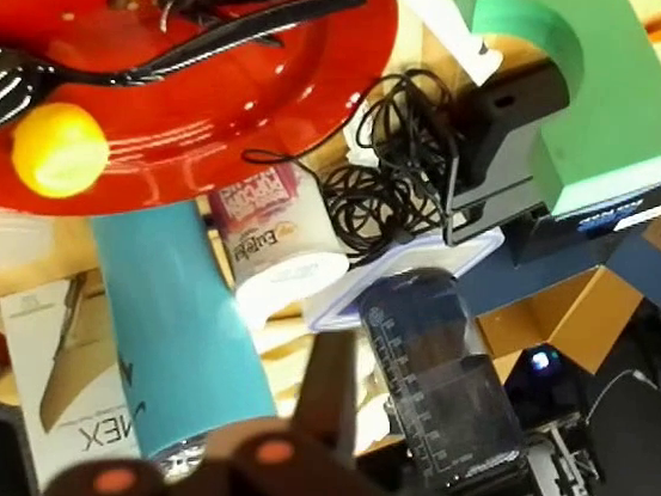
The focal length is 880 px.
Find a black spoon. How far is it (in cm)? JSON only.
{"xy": [210, 41], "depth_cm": 41.6}
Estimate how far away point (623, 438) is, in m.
4.877
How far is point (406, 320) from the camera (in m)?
0.741
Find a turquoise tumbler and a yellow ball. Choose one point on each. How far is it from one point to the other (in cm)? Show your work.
Turquoise tumbler: pixel (188, 317), depth ≈ 56.2 cm
Yellow ball: pixel (61, 149), depth ≈ 42.7 cm
Gap across the image ≈ 9.2 cm
Depth gap = 56.2 - 42.7 = 13.5 cm
Distance = √(gap across the image² + depth gap²) = √(9.2² + 13.5²) = 16.3 cm
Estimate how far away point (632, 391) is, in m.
4.991
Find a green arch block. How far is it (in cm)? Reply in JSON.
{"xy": [616, 79], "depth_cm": 44.5}
